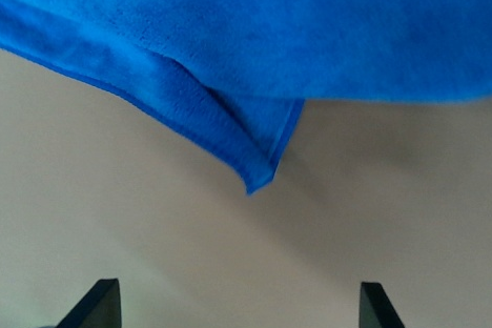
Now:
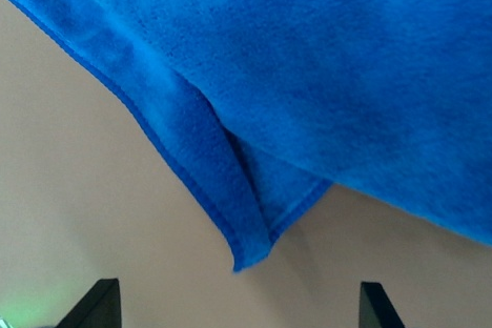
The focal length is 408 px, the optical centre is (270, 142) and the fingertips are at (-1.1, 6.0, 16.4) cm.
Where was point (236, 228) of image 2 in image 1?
[238, 157]
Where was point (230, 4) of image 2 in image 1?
out of view
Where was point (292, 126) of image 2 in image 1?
[256, 64]
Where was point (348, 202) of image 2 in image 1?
[322, 114]
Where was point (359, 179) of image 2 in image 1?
[320, 88]
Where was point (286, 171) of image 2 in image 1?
[265, 106]
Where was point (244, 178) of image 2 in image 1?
[233, 121]
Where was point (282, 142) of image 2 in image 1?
[252, 80]
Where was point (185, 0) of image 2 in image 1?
out of view
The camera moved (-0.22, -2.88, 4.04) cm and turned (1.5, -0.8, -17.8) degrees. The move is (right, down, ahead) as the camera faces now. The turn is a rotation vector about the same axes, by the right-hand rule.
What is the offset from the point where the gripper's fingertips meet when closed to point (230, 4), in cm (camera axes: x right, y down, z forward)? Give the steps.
Same point in image 1: out of view, so can't triangulate
Estimated depth ~ 16.9 cm
Right of the camera = (x - centre x) * depth / focal length = (230 - 270) * 16.9 / 408 = -1.7 cm
Down from the camera = (y - centre y) * depth / focal length = (4 - 142) * 16.9 / 408 = -5.7 cm
Offset = (right, down, depth) - fingertips = (-1.7, -5.7, 16.9) - (-1.1, 6.0, 16.4) = (-0.6, -11.7, 0.5) cm
Would closing now pinch that exact spot? no
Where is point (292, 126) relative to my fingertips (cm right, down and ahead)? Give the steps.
Same point in image 1: (256, 64)
Lens distortion: small
With the camera's turn undone = (256, 64) rotated by (-1.5, 0.8, 17.8) degrees = (284, 75)
Disparity in y = 75 - 126 = -51 px
Pixels from centre = 75 - 142 = -67 px
Depth = (focal length * move down - pixels from centre * move ahead) / disparity = (408 * (-2.88) - (-67) * 4.04) / (-51) = (-1175.04 - (-270.68)) / (-51) = -904.36 / (-51) = 17.7 cm
Right of the camera = (x - centre x) * depth / focal length = (292 - 270) * 17.7 / 408 = 1.0 cm
Down from the camera = (y - centre y) * depth / focal length = (126 - 142) * 17.7 / 408 = -0.7 cm
Offset = (right, down, depth) - fingertips = (1.0, -0.7, 17.7) - (-1.1, 6.0, 16.4) = (2.1, -6.7, 1.3) cm
Would closing now pinch that exact spot? no
